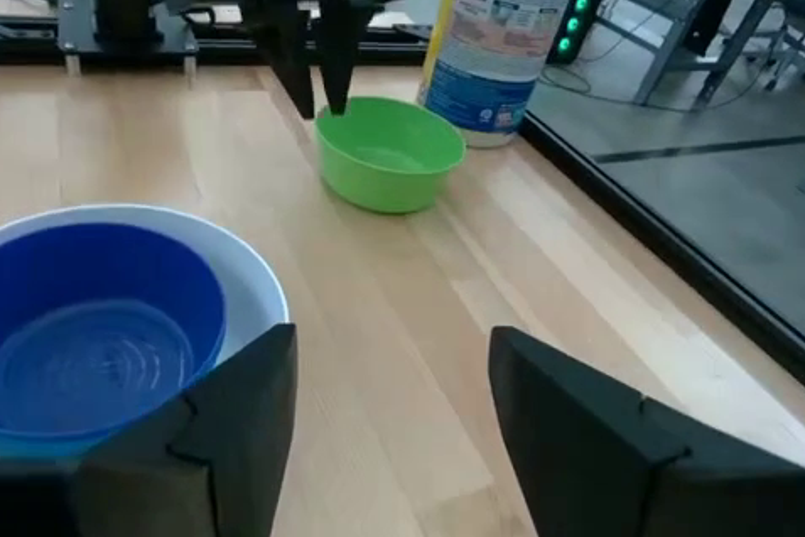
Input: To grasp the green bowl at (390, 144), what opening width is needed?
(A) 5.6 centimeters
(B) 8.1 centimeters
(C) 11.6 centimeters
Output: (C)
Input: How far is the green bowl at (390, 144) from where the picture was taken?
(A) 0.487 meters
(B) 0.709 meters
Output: (A)
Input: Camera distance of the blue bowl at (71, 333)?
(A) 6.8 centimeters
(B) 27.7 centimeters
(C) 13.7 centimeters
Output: (B)
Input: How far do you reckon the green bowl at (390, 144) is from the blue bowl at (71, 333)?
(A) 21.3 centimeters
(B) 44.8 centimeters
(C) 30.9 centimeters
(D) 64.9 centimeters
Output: (C)
